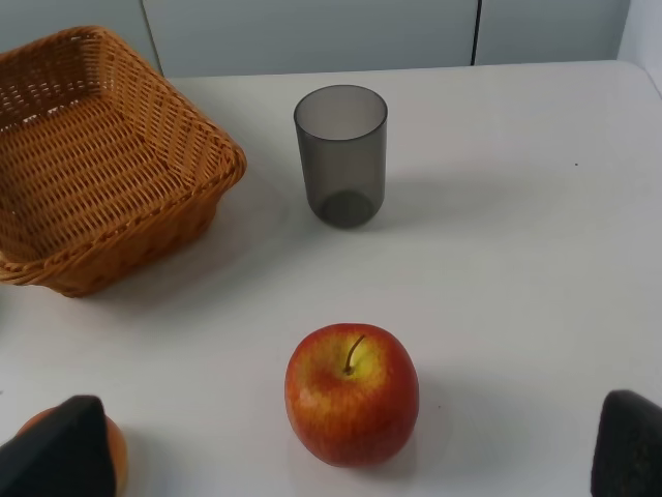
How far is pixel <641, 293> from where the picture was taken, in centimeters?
Depth: 45.4 centimeters.
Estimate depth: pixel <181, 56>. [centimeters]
Depth: 77.4 centimeters.
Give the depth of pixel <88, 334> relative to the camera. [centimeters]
46.0 centimeters, roughly.
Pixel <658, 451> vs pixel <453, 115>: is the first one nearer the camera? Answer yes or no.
Yes
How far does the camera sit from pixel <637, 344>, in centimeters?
42.6 centimeters.
